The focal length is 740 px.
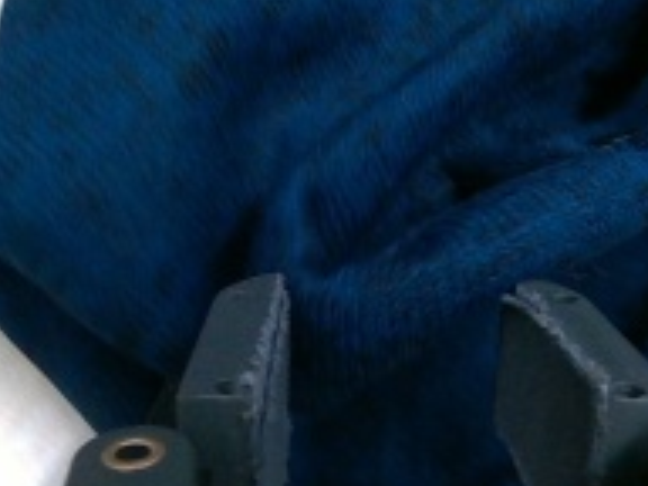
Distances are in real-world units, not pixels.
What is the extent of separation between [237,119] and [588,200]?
2.55 inches

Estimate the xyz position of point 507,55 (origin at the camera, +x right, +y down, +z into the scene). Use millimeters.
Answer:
(38, -39, 154)

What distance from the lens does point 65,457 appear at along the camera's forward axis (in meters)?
0.155

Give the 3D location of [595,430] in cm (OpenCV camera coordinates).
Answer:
(2.8, 1.9, 7.3)

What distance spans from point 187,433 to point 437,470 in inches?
3.02

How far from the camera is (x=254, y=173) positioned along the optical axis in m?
0.140

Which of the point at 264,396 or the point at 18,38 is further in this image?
the point at 18,38

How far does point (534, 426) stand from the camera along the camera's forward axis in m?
0.089

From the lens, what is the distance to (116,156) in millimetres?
125

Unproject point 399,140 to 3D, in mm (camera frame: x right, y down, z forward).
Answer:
(15, -20, 144)

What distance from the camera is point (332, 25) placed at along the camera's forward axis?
0.151 meters

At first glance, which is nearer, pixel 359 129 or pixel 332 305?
pixel 332 305

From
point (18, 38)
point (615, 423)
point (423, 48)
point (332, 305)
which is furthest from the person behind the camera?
point (423, 48)

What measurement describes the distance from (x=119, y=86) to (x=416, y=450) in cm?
8.5

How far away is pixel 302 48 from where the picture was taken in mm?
148

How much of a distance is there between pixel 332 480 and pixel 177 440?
0.225ft

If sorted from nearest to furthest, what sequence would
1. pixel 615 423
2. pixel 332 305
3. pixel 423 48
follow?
pixel 615 423 < pixel 332 305 < pixel 423 48

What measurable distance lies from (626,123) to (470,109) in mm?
39

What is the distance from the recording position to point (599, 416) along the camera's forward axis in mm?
73

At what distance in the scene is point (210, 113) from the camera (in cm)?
13.6

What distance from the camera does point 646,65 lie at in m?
0.173

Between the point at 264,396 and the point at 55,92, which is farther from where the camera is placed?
the point at 55,92

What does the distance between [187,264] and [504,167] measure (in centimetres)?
7.3
